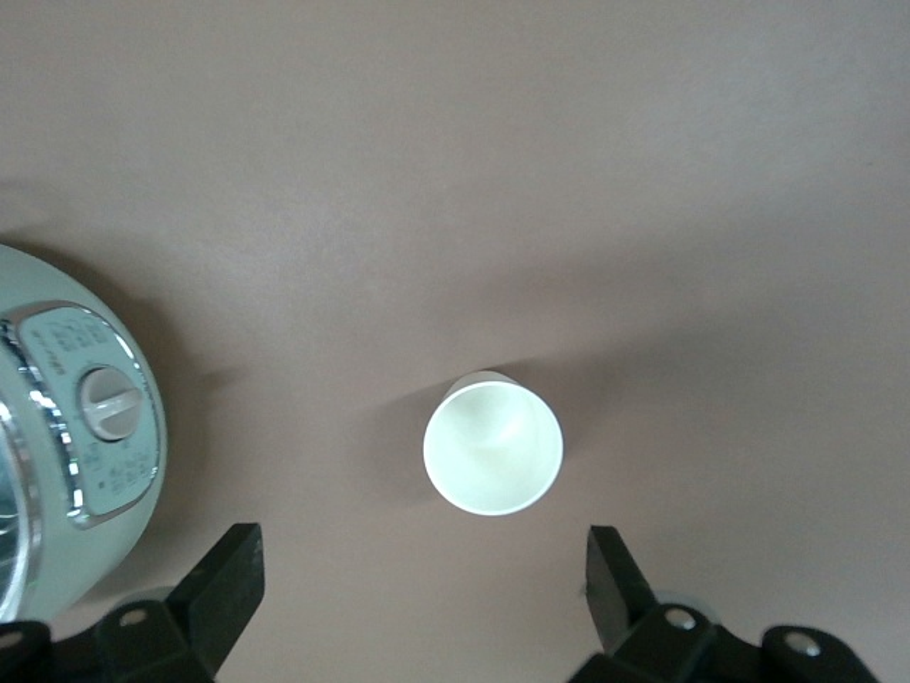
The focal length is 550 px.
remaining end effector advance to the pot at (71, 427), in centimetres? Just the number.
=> 10.7
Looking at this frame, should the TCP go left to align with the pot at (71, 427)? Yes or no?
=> yes
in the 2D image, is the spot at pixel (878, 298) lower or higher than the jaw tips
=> higher
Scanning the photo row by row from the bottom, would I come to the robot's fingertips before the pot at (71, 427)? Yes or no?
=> yes
